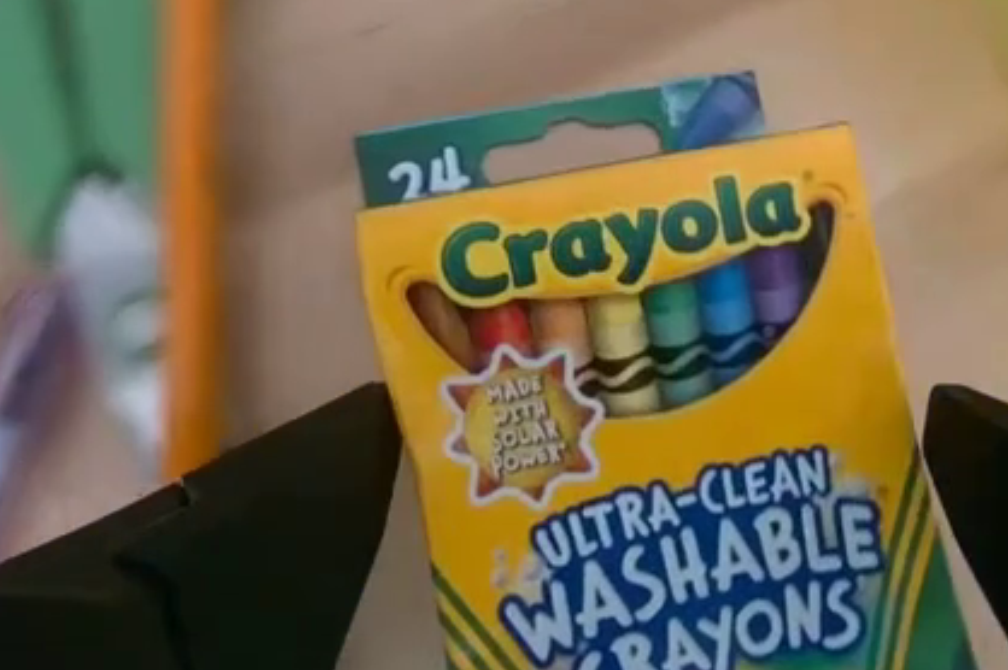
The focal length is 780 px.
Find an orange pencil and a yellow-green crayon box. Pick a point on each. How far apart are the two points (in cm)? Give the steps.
Orange pencil: pixel (189, 343), depth ~ 12.6 cm
Yellow-green crayon box: pixel (688, 553), depth ~ 9.9 cm
Gap in the image plane ~ 8.2 cm
Depth gap = 12.6 - 9.9 = 2.7 cm
Total distance = sqrt(gap in the image plane**2 + depth gap**2) = sqrt(8.2**2 + 2.7**2) = 8.6 cm
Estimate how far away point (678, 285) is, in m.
0.103
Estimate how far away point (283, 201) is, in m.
0.139
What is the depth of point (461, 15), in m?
0.145
